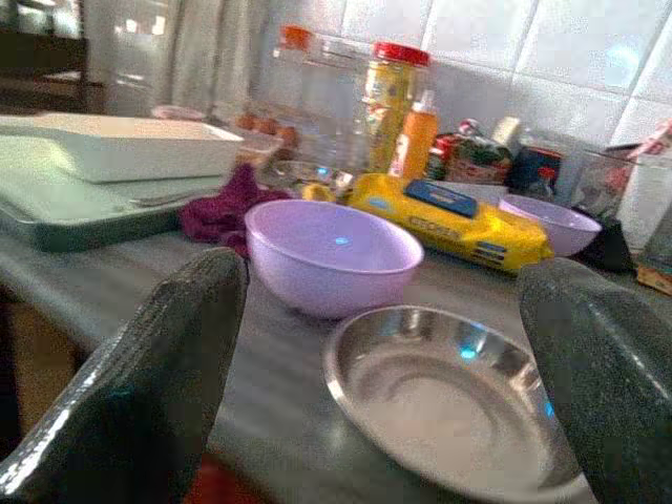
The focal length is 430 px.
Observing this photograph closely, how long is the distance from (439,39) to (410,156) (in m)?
0.30

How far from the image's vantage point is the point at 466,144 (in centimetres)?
66.9

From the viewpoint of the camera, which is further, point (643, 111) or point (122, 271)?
point (643, 111)

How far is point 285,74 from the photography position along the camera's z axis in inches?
37.54

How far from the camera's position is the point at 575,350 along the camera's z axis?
7.6 centimetres

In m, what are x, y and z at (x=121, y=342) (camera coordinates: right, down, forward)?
(-0.032, 0.014, 0.062)

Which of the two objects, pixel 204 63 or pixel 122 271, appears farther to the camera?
pixel 204 63

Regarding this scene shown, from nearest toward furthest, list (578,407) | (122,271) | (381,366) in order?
1. (578,407)
2. (381,366)
3. (122,271)

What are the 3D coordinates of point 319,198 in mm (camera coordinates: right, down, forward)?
(-19, -53, 476)

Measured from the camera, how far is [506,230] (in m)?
0.48

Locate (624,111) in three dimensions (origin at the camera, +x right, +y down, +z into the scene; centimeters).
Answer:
(46.6, -21.7, 68.5)

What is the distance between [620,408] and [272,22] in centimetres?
107.1

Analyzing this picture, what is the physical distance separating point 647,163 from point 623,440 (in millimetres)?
706

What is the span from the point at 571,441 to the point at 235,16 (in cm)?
109.2

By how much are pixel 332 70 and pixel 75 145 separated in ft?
1.96

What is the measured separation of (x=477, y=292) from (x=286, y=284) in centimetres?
23.3

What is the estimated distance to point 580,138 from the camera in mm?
718

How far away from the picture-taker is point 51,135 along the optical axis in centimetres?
40.6

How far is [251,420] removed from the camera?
22.5cm

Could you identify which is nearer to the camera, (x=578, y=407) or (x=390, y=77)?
(x=578, y=407)

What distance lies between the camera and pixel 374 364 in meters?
0.27

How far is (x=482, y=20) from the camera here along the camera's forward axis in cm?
76.2

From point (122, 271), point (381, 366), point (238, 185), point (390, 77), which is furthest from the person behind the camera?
point (390, 77)
